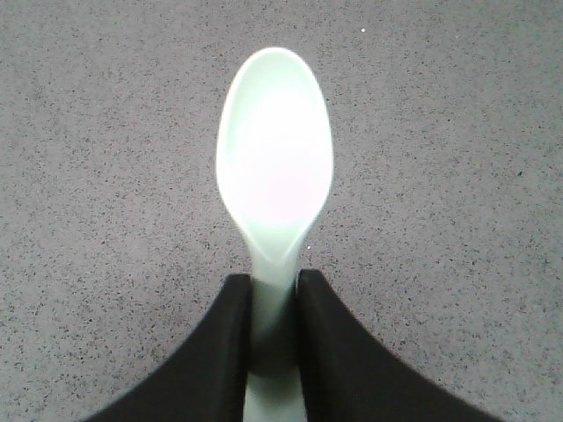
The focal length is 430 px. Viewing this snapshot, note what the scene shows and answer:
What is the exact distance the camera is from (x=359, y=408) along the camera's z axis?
0.201ft

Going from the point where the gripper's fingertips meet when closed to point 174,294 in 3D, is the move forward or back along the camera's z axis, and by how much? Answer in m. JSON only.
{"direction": "forward", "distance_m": 0.267}

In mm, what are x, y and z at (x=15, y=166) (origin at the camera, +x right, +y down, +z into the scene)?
(-259, -25, 441)

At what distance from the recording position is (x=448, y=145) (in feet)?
1.521

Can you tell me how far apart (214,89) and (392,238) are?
253mm

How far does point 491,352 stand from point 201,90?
1.258 feet

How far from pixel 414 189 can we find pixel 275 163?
0.363 meters

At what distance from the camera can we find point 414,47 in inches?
20.69

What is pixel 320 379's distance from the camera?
0.084 m

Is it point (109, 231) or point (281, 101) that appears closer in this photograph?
point (281, 101)

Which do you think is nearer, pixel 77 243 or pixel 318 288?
pixel 318 288

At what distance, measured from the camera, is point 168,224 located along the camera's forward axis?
41.7 cm

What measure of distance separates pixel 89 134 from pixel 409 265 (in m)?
0.349

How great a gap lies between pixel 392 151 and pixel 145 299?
0.286 meters

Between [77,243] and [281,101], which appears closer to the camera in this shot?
[281,101]

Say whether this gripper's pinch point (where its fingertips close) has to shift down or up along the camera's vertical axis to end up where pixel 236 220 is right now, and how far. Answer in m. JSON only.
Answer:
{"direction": "up", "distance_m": 0.023}

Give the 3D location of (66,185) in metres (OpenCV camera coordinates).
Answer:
(-0.204, -0.006, 0.432)

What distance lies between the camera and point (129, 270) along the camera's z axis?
0.396 metres

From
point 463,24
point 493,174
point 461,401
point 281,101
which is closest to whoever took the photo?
point 461,401

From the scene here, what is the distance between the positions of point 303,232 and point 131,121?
0.399m

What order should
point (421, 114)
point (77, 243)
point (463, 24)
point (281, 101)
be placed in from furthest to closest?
1. point (463, 24)
2. point (421, 114)
3. point (77, 243)
4. point (281, 101)

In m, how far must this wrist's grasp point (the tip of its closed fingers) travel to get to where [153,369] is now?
0.284

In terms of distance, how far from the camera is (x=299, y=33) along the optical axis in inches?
20.90

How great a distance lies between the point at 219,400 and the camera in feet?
0.208

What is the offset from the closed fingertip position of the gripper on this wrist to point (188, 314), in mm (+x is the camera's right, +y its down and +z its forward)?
(-73, 77, 260)

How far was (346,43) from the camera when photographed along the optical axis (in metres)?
0.526

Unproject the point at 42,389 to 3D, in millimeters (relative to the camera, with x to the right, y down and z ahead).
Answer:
(-185, 160, 351)
